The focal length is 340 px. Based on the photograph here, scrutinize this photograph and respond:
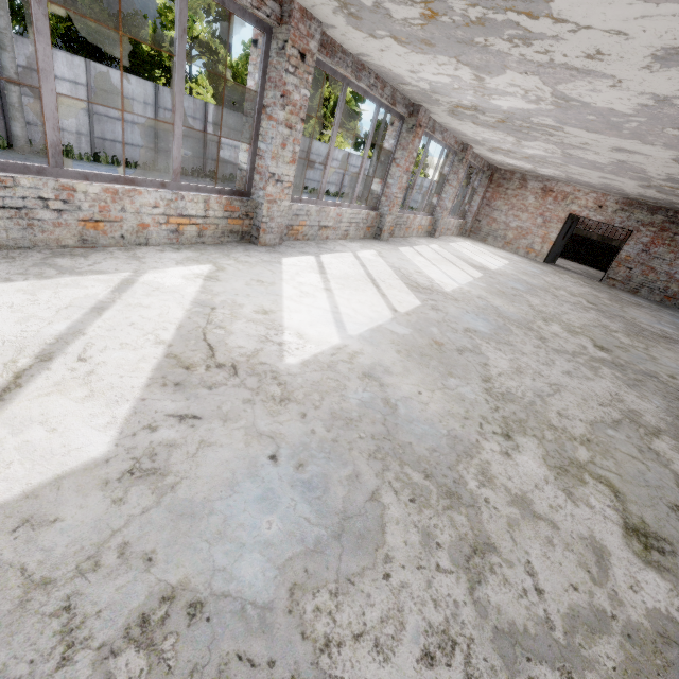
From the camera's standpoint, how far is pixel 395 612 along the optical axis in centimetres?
144

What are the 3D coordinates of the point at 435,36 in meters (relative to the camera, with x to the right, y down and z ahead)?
(1.18, -3.73, 4.18)

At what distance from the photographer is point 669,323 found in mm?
9891

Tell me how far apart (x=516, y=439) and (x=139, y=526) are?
105 inches

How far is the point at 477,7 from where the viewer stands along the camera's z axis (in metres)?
3.30

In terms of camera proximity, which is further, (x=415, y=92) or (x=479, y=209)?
(x=479, y=209)

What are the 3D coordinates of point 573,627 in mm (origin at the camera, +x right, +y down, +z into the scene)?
(1089, 1341, 1581)

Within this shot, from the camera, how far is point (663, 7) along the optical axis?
2.57 metres

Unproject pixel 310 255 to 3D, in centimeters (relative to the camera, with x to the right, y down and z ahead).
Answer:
(-53, -152, 613)

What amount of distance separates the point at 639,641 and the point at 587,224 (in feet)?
79.4

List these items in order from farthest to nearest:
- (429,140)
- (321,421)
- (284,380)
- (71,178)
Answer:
(429,140)
(71,178)
(284,380)
(321,421)

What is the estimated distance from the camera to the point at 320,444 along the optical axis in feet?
7.14

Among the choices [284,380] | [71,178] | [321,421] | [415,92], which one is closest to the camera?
[321,421]

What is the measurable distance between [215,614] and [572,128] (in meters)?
8.54

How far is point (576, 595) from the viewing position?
172 centimetres

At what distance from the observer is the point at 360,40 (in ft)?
16.6

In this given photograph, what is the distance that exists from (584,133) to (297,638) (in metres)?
8.55

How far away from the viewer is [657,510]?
8.07 ft

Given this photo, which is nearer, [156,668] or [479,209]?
[156,668]

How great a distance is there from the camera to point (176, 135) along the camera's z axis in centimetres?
421

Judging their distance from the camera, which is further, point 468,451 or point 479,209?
point 479,209

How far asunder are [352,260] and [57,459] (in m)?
5.64

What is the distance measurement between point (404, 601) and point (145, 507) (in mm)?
1235
